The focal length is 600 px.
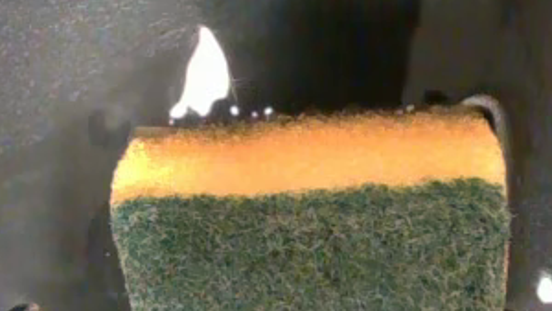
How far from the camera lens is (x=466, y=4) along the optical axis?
0.314ft

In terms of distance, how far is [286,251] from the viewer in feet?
0.334

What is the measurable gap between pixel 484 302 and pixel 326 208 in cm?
3.2

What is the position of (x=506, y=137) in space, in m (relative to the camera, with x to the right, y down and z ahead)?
(0.039, -0.003, 0.102)

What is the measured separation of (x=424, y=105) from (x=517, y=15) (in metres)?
0.021

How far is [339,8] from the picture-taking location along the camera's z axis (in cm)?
9.7

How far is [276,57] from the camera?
3.96 inches

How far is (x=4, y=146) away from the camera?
0.354 ft

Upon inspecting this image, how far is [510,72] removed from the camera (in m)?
0.099

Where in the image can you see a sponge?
(311, 289)

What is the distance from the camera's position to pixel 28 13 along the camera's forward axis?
0.331 ft

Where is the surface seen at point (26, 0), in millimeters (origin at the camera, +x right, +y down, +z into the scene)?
(-43, -27, 100)

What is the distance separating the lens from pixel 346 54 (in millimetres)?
99

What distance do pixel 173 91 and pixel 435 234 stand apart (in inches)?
1.98

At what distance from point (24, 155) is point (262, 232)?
0.046 m
